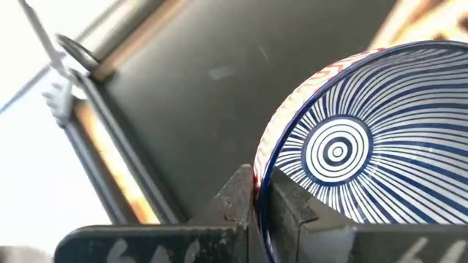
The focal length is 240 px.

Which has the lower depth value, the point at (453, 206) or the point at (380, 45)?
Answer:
the point at (453, 206)
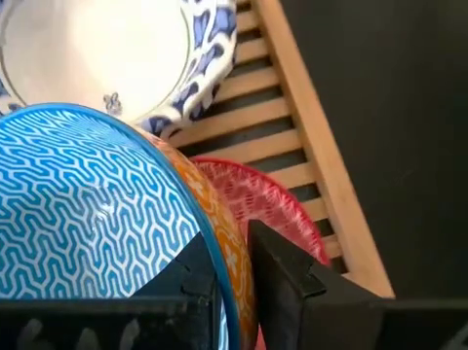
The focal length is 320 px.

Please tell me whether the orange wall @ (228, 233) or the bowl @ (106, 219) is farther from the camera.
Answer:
the bowl
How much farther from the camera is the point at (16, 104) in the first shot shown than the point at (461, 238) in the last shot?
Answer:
5.9in
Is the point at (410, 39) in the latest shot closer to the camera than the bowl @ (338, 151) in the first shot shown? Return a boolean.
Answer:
false
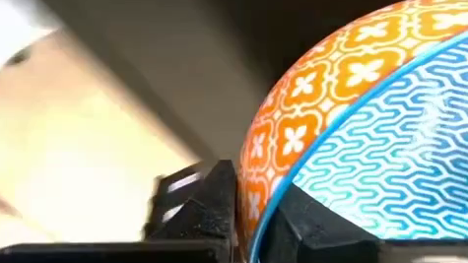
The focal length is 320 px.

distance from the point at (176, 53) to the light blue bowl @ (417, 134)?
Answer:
~4.0in
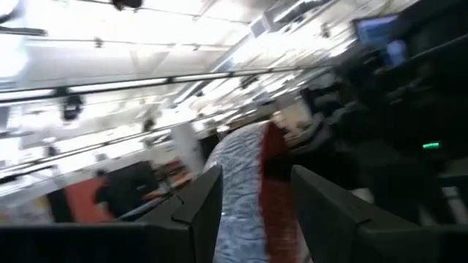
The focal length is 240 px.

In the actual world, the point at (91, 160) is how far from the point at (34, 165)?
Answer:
~13.8in
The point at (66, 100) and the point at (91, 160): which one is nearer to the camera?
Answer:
the point at (66, 100)
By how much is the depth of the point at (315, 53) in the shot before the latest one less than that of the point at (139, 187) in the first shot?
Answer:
8.2in
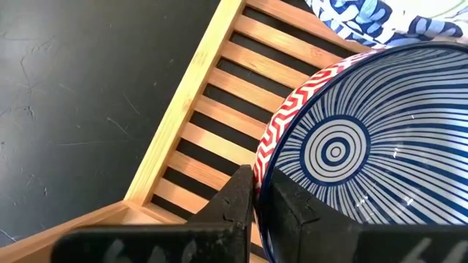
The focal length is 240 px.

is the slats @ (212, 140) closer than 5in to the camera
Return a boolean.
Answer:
false
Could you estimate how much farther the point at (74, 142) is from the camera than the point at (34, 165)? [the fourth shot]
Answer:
~10.4in
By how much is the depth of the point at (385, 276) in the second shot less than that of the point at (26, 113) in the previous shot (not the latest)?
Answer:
46.7in
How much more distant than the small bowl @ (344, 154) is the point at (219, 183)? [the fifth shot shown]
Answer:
~1.9in
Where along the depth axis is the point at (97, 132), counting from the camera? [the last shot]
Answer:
~7.9in
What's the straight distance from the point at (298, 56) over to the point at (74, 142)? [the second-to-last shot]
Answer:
~121.3in
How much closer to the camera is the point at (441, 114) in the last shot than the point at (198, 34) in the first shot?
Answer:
7.5in
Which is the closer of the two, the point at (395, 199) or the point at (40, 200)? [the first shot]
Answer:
the point at (395, 199)
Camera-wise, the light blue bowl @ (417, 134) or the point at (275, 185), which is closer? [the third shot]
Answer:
the point at (275, 185)
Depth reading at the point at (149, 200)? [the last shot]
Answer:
~7.2in
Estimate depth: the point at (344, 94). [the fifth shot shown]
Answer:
~4.5in
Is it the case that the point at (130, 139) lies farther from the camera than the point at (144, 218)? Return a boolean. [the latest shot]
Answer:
true
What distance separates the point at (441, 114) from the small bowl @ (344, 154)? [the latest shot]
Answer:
~2.0in
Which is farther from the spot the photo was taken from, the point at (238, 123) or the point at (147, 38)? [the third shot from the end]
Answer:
the point at (238, 123)
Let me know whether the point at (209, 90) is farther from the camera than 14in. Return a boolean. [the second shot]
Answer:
false
